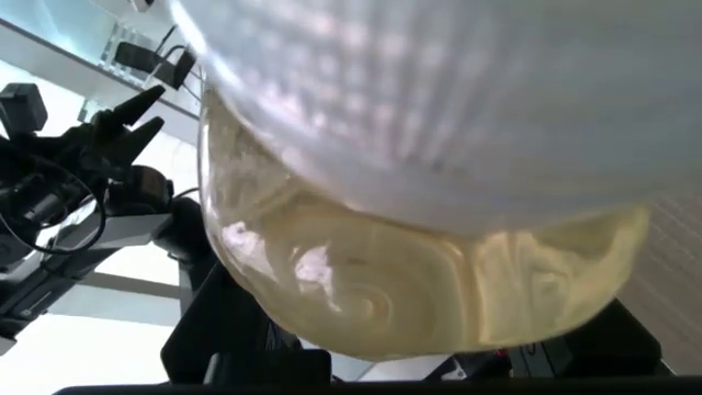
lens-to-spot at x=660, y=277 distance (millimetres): 270
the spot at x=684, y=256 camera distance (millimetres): 267
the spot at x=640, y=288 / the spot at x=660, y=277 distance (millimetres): 16
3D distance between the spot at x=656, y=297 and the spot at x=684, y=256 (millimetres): 37
